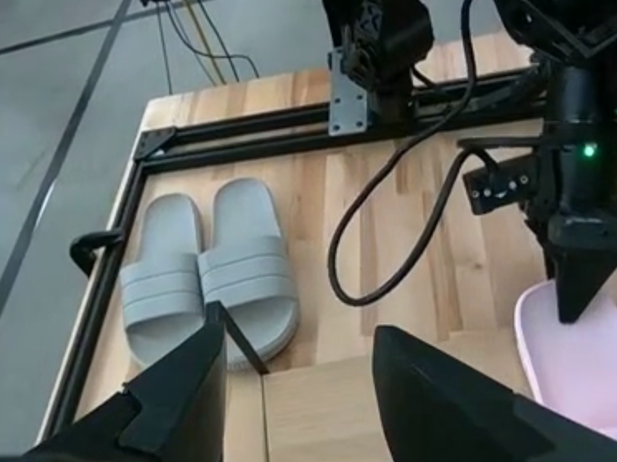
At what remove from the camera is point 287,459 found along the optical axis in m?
0.45

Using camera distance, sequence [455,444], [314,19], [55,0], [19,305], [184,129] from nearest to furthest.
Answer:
[455,444] → [184,129] → [19,305] → [314,19] → [55,0]

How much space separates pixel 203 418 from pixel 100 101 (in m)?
2.63

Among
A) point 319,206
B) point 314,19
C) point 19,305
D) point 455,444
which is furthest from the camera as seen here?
point 314,19

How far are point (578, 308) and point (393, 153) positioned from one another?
327 millimetres

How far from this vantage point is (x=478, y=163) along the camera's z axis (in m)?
0.66

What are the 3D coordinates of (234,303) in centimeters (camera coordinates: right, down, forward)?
(-7.8, 7.6, 55.3)

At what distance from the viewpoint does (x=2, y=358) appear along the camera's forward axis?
1.67 meters

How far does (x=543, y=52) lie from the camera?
1.330 feet

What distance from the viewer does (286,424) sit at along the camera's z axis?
467mm

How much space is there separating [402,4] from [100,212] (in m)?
1.68

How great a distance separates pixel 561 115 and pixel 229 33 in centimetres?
230.6

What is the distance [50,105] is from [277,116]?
86.97 inches

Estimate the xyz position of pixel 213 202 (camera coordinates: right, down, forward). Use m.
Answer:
(-0.131, -0.038, 0.720)

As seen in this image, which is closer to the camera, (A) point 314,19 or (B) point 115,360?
(B) point 115,360

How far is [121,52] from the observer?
2.67 m

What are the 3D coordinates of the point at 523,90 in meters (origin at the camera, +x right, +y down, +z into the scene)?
(0.246, -0.163, 0.657)

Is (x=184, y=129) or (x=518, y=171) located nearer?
(x=518, y=171)

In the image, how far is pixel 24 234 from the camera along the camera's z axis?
2.01 metres

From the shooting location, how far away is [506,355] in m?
0.47

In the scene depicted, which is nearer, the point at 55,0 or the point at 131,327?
the point at 131,327

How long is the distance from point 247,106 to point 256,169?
0.457ft

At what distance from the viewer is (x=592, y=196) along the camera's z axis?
407 mm
